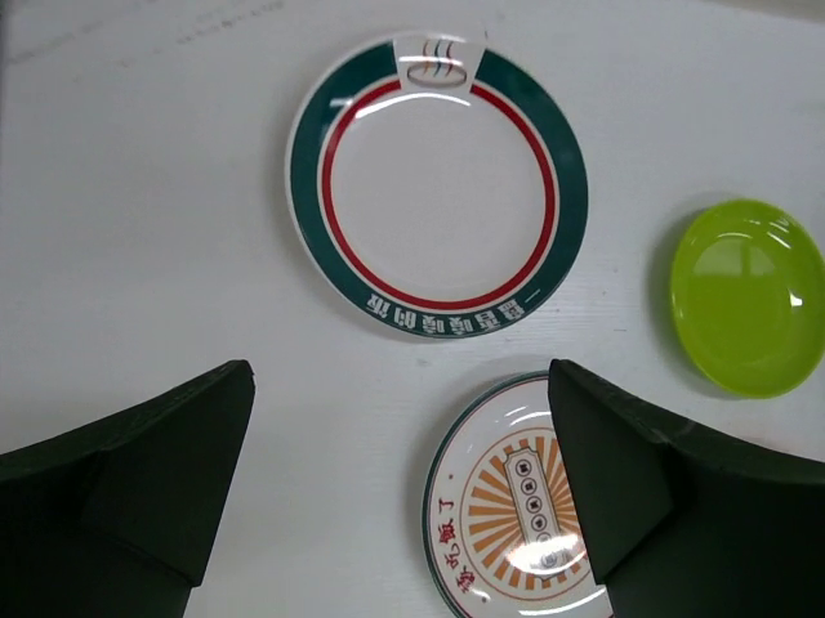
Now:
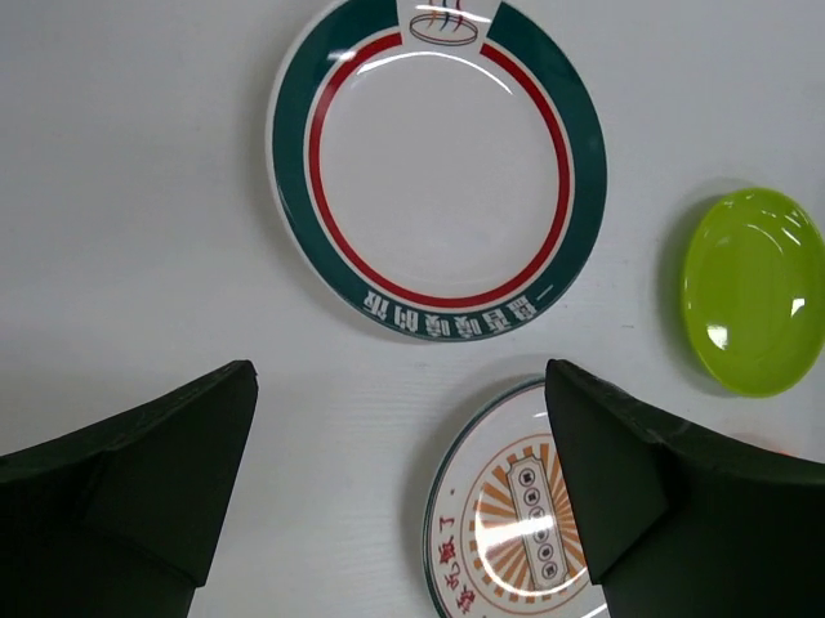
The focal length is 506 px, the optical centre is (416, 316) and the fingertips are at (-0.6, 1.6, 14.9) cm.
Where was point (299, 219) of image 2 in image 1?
[312, 234]
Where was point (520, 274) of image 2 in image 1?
[511, 280]
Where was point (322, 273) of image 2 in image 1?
[331, 278]
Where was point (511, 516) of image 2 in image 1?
[508, 504]
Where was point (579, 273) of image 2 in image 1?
[564, 278]
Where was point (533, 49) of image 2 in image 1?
[516, 87]
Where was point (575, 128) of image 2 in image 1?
[558, 150]
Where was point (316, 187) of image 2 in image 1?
[328, 209]
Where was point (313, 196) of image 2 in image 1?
[325, 216]
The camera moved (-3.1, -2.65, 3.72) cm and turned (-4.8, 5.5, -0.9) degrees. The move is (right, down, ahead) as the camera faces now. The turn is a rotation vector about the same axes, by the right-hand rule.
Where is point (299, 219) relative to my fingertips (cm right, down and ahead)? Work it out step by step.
Match in image 1: (312, 234)
Lens distortion: small
With the camera's turn undone = (312, 234) rotated by (4.8, -5.5, 0.9) degrees = (260, 185)
Parallax in x = 260 − 299 = -39 px
Pixels from centre = 260 − 416 = -156 px
Depth = (focal length × move right − pixels from centre × move ahead) / parallax = (506 × (-3.1) − (-156) × 3.72) / (-39) = (-1568.6 − (-580.32)) / (-39) = -988.28 / (-39) = 25.3 cm
Right of the camera = (x − centre x) × depth / focal length = (299 − 416) × 25.3 / 506 = -5.8 cm
Down from the camera = (y − centre y) × depth / focal length = (219 − 316) × 25.3 / 506 = -4.8 cm
From the fingertips = (right, down, depth) − fingertips = (-5.8, -4.8, 25.3) − (-0.6, 1.6, 14.9) = (-5.2, -6.4, 10.4) cm
If I closed now, would that point be between the fingertips? no
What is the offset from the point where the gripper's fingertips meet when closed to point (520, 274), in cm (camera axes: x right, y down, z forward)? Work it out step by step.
Match in image 1: (511, 280)
Lens distortion: small
With the camera's turn undone = (511, 280) rotated by (4.8, -5.5, 0.9) degrees = (463, 239)
Parallax in x = 463 − 520 = -57 px
Pixels from centre = 463 − 416 = 47 px
Depth = (focal length × move right − pixels from centre × move ahead) / parallax = (506 × (-3.1) − 47 × 3.72) / (-57) = (-1568.6 − 174.84) / (-57) = -1743.44 / (-57) = 30.6 cm
Right of the camera = (x − centre x) × depth / focal length = (520 − 416) × 30.6 / 506 = 6.3 cm
Down from the camera = (y − centre y) × depth / focal length = (274 − 316) × 30.6 / 506 = -2.5 cm
From the fingertips = (right, down, depth) − fingertips = (6.3, -2.5, 30.6) − (-0.6, 1.6, 14.9) = (6.9, -4.1, 15.7) cm
If I closed now, would that point be between the fingertips? no
